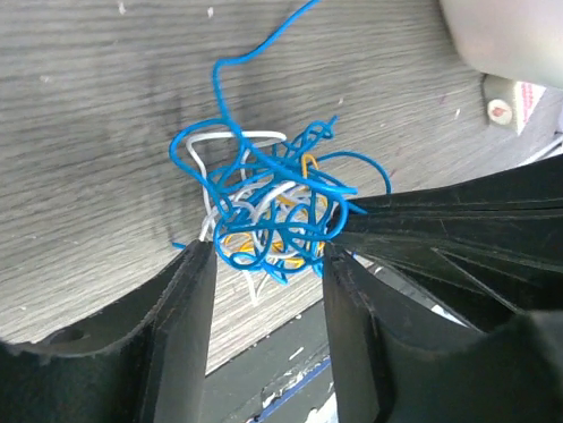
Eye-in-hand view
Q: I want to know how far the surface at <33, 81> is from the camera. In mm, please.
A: 124mm.
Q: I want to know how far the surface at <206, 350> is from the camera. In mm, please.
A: 127mm.
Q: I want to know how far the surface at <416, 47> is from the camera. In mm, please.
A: 270mm.
